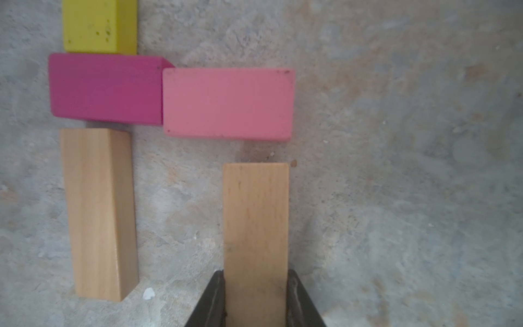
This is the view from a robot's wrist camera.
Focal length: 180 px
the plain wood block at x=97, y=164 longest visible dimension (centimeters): 9.1
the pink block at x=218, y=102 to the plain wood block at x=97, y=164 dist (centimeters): 7.3
